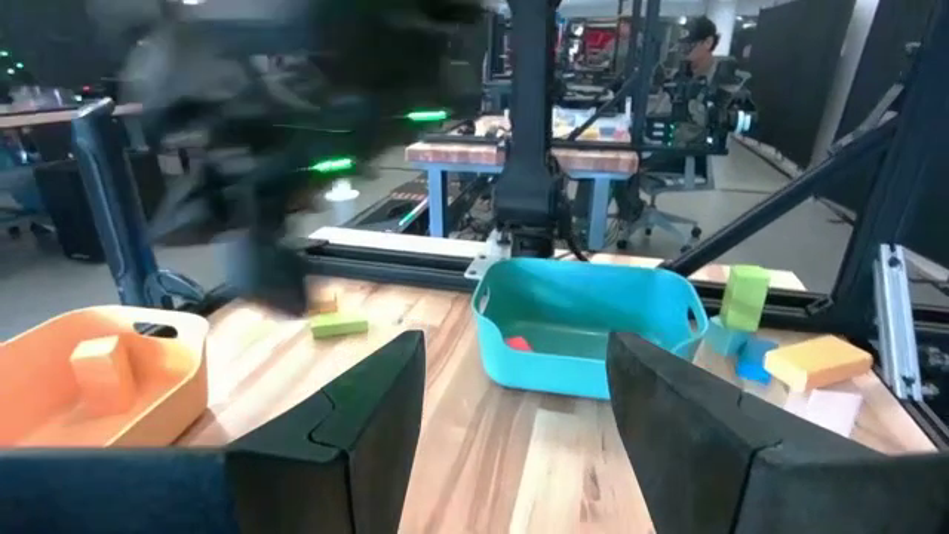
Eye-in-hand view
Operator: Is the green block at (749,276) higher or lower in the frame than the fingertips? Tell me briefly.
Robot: In the frame, the green block at (749,276) appears higher than the fingertips.
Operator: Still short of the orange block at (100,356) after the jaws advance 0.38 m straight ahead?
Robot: No.
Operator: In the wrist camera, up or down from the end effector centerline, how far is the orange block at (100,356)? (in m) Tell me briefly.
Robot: Approximately 0.145 m down.
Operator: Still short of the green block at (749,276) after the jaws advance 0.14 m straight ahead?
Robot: Yes.
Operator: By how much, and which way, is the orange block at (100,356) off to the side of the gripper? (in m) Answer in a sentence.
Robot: My estimate is 0.323 m to the left.
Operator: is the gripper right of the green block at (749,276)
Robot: No.
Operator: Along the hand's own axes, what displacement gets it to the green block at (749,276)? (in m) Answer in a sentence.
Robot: You'd move 0.257 m to the right, 0.111 m down and 0.346 m forward.
